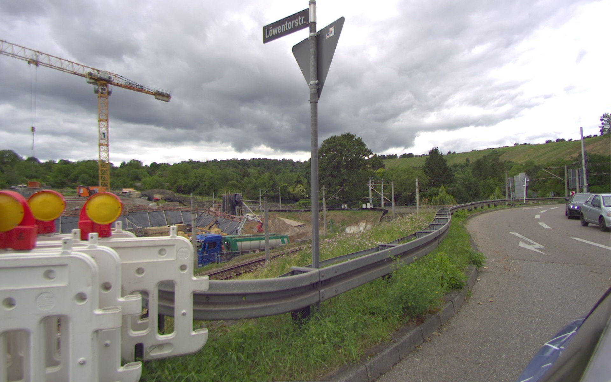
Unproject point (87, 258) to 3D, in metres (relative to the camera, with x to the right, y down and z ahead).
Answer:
(-22.10, 7.01, 32.56)

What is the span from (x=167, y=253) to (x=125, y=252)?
668 cm

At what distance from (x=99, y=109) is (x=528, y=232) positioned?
7742 cm

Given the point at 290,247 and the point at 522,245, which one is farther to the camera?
the point at 290,247

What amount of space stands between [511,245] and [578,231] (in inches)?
214

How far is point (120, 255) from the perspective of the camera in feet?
129

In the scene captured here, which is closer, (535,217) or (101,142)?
(535,217)

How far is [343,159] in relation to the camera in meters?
76.4

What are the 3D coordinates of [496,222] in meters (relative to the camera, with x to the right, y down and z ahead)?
(9.57, 1.66, 15.48)

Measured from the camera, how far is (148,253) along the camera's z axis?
39564 mm

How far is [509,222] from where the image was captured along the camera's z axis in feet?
51.1

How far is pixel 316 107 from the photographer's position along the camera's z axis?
338 centimetres

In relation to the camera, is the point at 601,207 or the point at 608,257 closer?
the point at 608,257

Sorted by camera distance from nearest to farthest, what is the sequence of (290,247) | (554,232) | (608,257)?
1. (608,257)
2. (554,232)
3. (290,247)

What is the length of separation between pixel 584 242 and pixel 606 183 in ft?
281

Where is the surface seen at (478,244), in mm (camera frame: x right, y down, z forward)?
(4764, 1482, 8491)

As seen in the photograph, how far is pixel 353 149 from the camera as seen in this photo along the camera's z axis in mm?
76942

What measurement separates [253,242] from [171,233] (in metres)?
28.2

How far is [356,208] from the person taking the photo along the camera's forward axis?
66.0 m

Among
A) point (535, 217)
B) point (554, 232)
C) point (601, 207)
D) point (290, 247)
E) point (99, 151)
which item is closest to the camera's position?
point (554, 232)

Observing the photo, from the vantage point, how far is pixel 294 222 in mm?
66914

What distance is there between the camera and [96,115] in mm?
66587

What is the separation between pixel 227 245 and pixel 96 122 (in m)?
52.2
